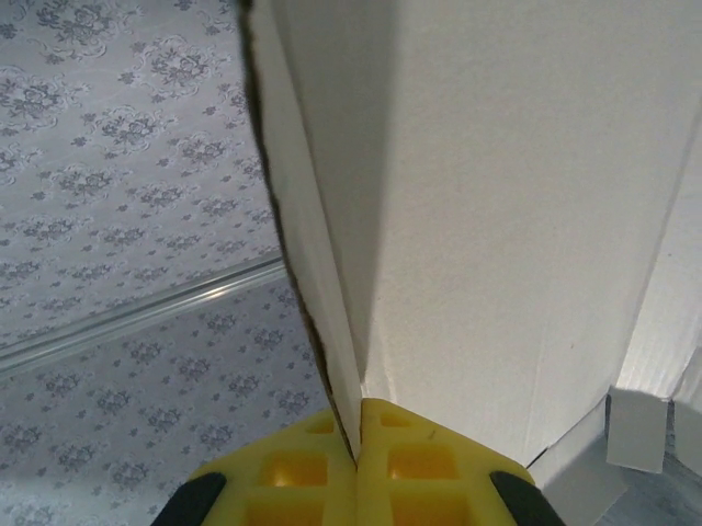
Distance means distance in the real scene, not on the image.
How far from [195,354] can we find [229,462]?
70.8 centimetres

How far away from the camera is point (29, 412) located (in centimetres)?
65.3

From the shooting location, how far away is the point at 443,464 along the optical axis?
7.0cm

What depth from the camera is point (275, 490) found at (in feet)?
0.20

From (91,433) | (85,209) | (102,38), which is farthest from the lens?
(91,433)

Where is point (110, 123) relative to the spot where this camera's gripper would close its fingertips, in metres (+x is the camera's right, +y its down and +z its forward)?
(-0.238, -0.173, 0.323)

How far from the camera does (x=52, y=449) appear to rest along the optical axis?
2.081ft

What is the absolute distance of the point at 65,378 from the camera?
0.68 meters

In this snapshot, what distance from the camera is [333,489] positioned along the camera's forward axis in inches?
2.37

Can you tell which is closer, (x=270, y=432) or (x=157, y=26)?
(x=157, y=26)

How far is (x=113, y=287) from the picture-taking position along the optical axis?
0.66m

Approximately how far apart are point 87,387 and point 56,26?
1.817ft

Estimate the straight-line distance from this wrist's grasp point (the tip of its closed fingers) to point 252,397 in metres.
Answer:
0.65

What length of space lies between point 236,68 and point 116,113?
0.404 ft

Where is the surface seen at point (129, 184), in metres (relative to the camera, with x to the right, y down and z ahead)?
(-0.258, -0.092, 0.494)

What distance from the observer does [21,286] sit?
560mm

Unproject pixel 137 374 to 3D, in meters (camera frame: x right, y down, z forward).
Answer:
(-0.351, 0.181, 0.695)

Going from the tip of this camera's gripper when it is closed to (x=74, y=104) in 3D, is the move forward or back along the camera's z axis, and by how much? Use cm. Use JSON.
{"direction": "forward", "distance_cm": 29.1}

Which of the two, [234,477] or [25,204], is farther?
[25,204]

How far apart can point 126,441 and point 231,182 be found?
430mm

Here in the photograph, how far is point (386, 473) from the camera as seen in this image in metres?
0.07

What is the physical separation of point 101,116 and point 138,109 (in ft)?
0.11

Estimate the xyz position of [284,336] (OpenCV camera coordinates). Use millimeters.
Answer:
(-119, 129, 750)

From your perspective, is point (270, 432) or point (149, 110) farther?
point (270, 432)

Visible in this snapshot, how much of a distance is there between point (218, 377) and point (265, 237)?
246mm

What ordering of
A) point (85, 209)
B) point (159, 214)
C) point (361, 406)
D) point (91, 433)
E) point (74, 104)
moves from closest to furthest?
point (361, 406), point (74, 104), point (85, 209), point (159, 214), point (91, 433)

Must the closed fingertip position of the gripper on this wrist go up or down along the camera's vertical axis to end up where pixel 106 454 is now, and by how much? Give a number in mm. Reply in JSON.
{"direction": "down", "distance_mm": 253}
